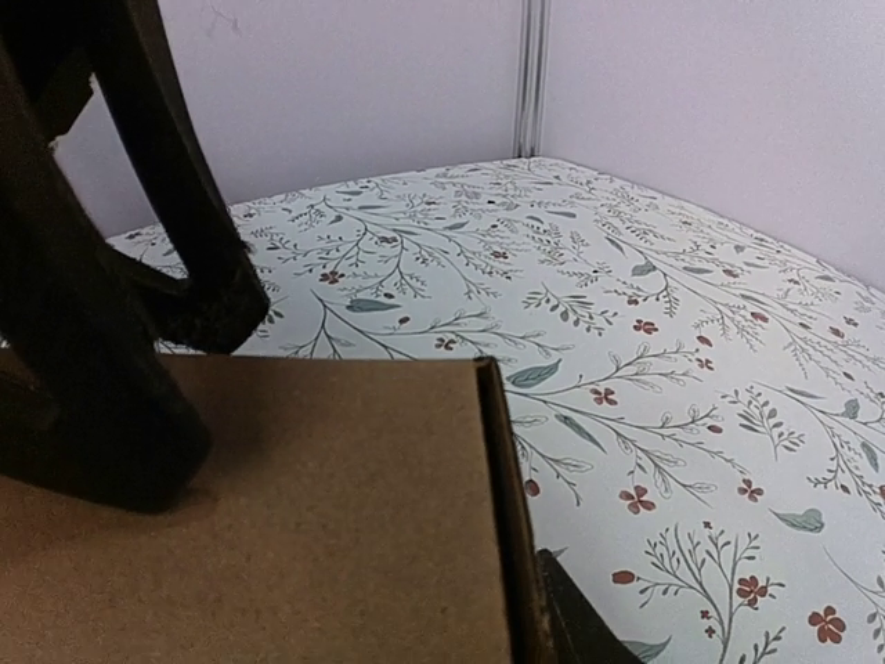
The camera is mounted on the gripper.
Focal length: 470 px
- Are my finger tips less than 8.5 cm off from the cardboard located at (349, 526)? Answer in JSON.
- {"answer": true}
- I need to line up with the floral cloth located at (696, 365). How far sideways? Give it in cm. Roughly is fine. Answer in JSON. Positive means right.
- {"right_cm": 14}
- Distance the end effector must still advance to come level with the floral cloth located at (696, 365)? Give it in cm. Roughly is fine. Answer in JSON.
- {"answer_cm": 14}
